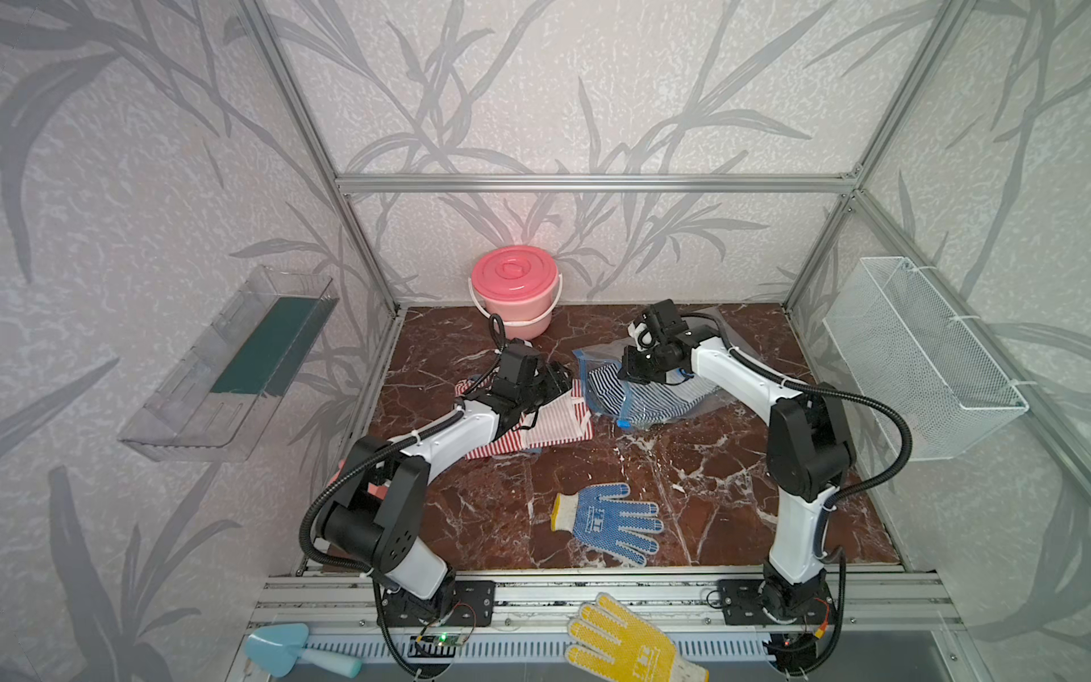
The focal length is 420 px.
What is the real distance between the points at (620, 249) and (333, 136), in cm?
70.6
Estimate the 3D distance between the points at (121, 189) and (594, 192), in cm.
80.3
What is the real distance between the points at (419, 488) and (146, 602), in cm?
45.9
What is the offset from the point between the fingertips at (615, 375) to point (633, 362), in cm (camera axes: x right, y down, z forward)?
2.6, -3.5, -9.6
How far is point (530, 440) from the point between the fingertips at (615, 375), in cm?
23.7
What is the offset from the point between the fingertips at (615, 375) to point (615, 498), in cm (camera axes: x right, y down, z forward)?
-0.8, 25.0, -7.1
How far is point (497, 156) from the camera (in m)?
0.93
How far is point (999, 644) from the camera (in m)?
0.67
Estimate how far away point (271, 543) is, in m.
0.79
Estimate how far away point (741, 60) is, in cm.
79.7
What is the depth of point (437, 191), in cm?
99.9
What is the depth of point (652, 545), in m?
0.81
